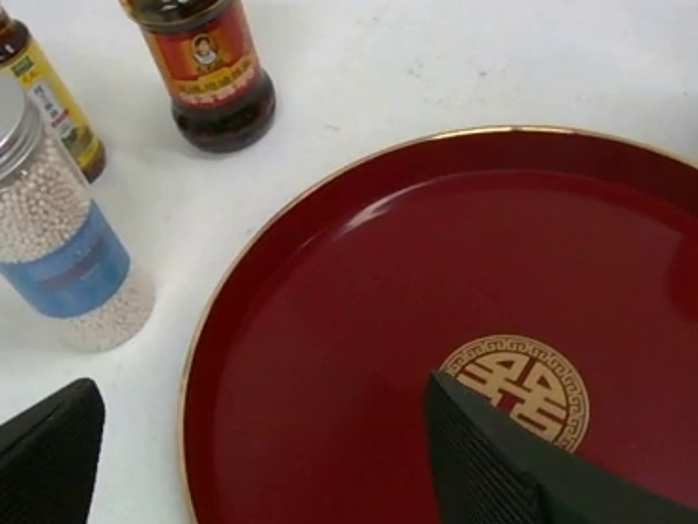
The picture puts the spot at pixel [261, 422] at a depth of 14.0 in.
The picture puts the plate at [526, 270] at a depth of 15.1 in.
The picture puts the spot at pixel [135, 150] at a depth of 18.8 in.
The picture puts the spot at pixel [45, 141] at a depth of 11.9 in.
The picture puts the spot at pixel [276, 279] at a depth of 15.7 in.
